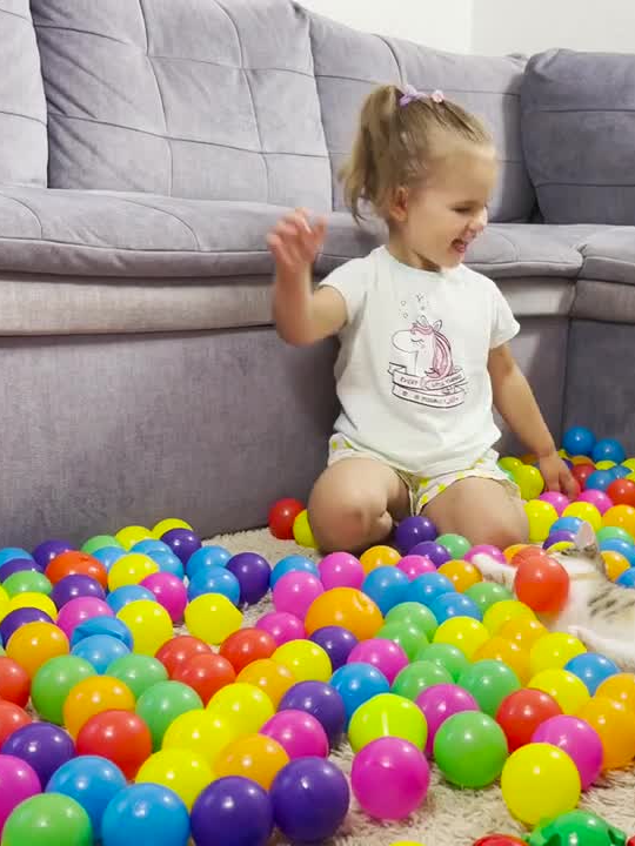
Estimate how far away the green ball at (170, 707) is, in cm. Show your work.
Edge pixels: (152, 738), (199, 696)
True size ~ 6.8 cm
Apparent size = sqrt((199 - 152)**2 + (738 - 696)**2) = 63 px
Focal length ~ 1240 px
Depth = focal length * true size / apparent size = 1240 * 6.8 / 63 = 133.8 cm
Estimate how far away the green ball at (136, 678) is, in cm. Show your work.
Edge pixels: (105, 671), (168, 679)
True size ~ 7.3 cm
Apparent size = sqrt((168 - 105)**2 + (679 - 671)**2) = 64 px
Depth = focal length * true size / apparent size = 1240 * 7.3 / 64 = 141.4 cm
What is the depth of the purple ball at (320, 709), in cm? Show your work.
Edge pixels: (284, 692), (344, 731)
True size ~ 7.7 cm
Apparent size = sqrt((344 - 284)**2 + (731 - 692)**2) = 72 px
Depth = focal length * true size / apparent size = 1240 * 7.7 / 72 = 132.6 cm
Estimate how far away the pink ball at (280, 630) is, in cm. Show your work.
Edge pixels: (254, 626), (304, 626)
True size ~ 6.7 cm
Apparent size = 304 - 254 = 50 px
Depth = focal length * true size / apparent size = 1240 * 6.7 / 50 = 166.2 cm
